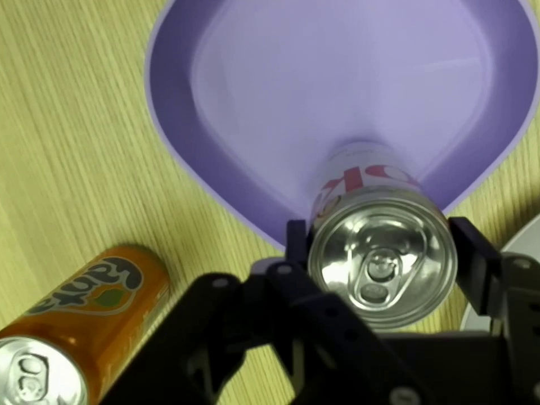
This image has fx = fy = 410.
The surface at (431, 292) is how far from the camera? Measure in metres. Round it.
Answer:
About 0.15 metres from the camera.
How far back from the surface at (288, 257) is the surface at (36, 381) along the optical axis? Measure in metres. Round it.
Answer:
0.06 metres behind.
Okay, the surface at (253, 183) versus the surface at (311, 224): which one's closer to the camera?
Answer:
The surface at (311, 224) is closer.
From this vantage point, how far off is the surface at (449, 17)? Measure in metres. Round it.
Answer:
Its depth is about 0.22 metres.
